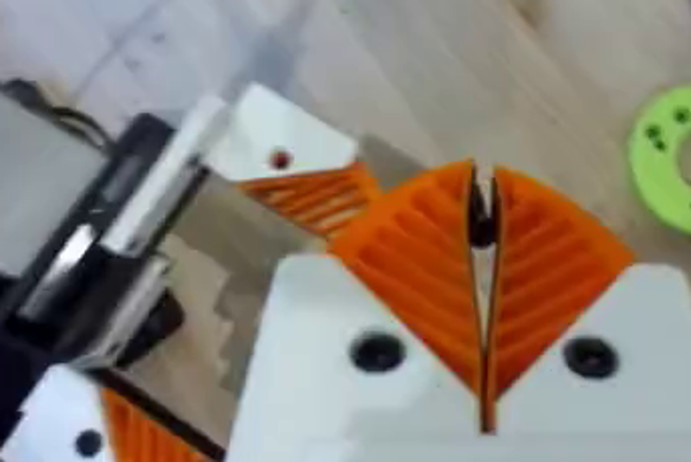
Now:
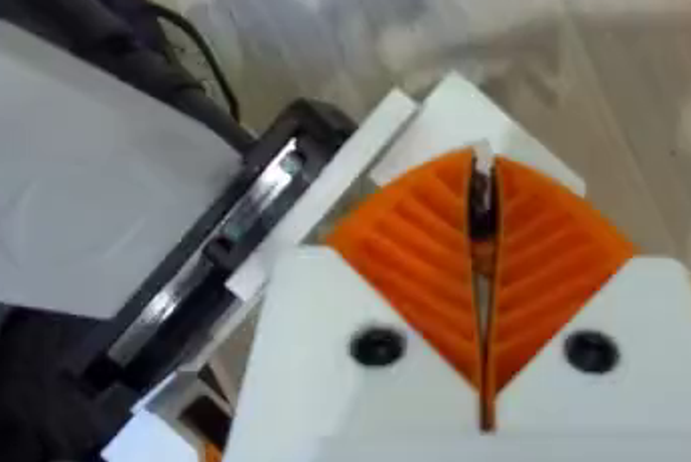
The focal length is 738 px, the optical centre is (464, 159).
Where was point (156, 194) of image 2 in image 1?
[39, 177]
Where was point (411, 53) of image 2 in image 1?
hidden
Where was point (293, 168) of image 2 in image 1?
[139, 158]
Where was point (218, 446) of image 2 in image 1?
[107, 398]
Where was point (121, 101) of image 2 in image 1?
[10, 109]
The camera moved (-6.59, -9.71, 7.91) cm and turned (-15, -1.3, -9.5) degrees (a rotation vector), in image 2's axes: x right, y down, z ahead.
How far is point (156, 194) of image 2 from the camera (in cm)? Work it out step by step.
In image 1: (39, 177)
Lens distortion: small
Corrected for the turn = (39, 177) rotated by (15, 1.3, 9.5) degrees = (63, -90)
Parallax in y = -90 − 194 = -284 px
Pixels from centre = -90 − 159 = -249 px
Depth = (focal length × move down − pixels from centre × move ahead) ÷ parallax = (738 × (-9.71) − (-249) × 7.91) ÷ (-284) = (-7165.98 − (-1969.59)) ÷ (-284) = -5196.39 ÷ (-284) = 18.3 cm
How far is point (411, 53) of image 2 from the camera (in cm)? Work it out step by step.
In image 1: hidden, so can't triangulate
Estimated depth ≈ 37.9 cm
